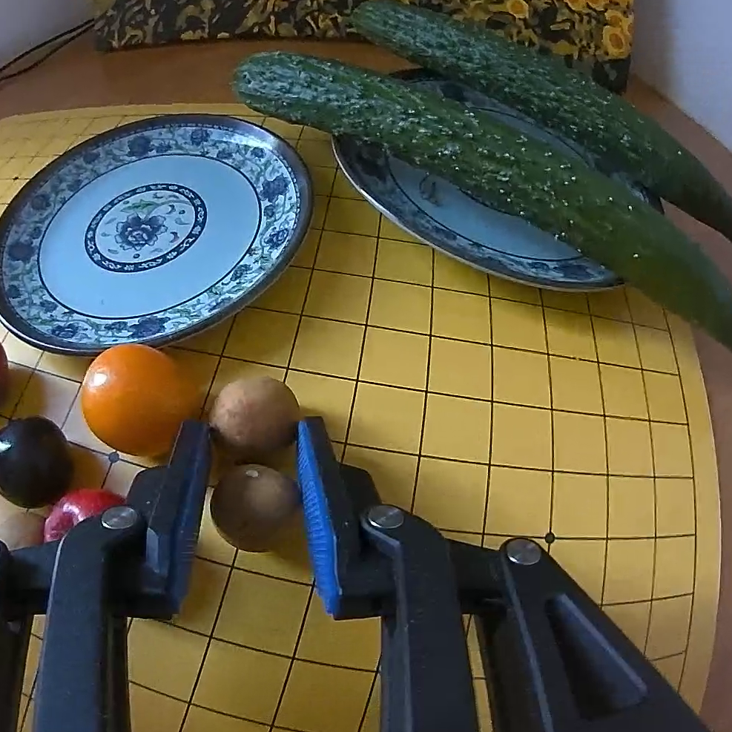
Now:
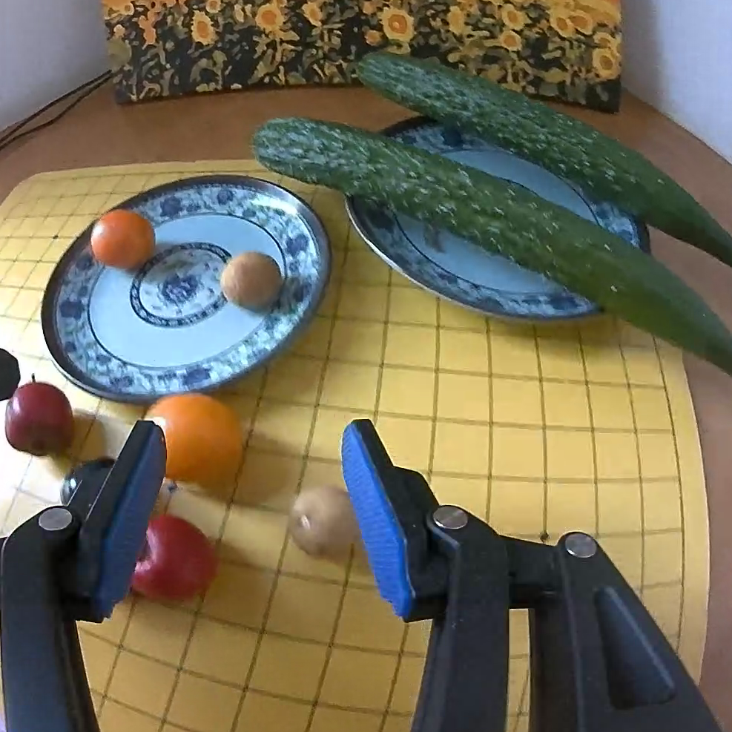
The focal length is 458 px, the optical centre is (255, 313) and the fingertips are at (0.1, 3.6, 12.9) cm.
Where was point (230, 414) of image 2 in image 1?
[184, 373]
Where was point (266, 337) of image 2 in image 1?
[233, 287]
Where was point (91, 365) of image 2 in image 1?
[34, 312]
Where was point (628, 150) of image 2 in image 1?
[645, 117]
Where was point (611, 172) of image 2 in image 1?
[627, 137]
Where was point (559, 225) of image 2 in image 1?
[576, 178]
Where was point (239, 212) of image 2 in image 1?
[214, 153]
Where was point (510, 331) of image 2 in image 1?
[514, 297]
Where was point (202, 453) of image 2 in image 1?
[148, 418]
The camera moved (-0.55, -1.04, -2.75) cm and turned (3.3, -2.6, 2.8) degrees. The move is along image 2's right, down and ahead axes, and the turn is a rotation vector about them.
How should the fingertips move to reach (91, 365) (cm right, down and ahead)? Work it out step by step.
Match in image 1: (34, 312)
Lens distortion: too large to triangulate
Depth ≈ 20.1 cm
Right of the camera ≈ -7.6 cm
Down from the camera ≈ 2.4 cm
From the fingertips = (right, down, depth) - fingertips = (-7.6, 2.4, 20.1) - (0.1, 3.6, 12.9) = (-7.7, -1.2, 7.2) cm
Would closing now pinch that exact spot? no
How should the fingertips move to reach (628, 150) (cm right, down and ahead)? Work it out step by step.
Match in image 1: (645, 117)
Lens distortion: too large to triangulate
Depth ≈ 17.1 cm
Right of the camera ≈ 19.8 cm
Down from the camera ≈ -8.7 cm
From the fingertips = (right, down, depth) - fingertips = (19.8, -8.7, 17.1) - (0.1, 3.6, 12.9) = (19.7, -12.3, 4.2) cm
Would closing now pinch that exact spot? no
